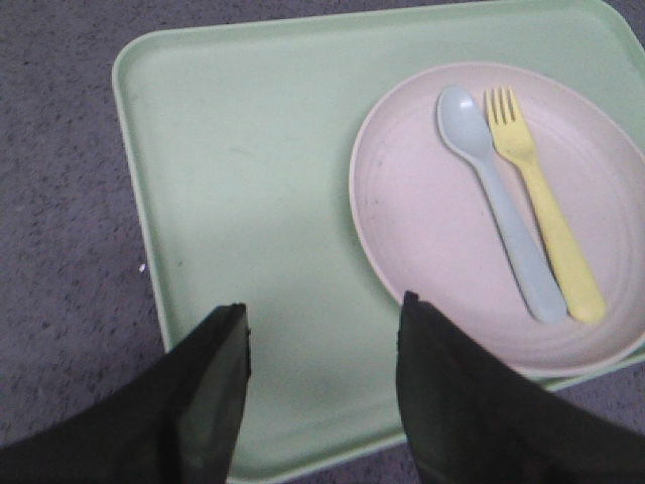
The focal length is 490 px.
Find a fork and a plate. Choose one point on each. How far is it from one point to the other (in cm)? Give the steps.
Fork: at (514, 141), depth ≈ 32.7 cm
Plate: at (424, 222), depth ≈ 29.5 cm
Difference across the image ≈ 8.4 cm
Depth difference = 32.7 - 29.5 = 3.2 cm
Straight-line distance = √(difference across the image² + depth difference²) = √(8.4² + 3.2²) = 9.0 cm
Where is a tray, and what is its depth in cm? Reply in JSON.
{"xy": [243, 115], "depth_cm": 30.6}
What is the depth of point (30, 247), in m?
0.25
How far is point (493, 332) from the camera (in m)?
0.27
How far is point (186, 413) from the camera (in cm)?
7.5
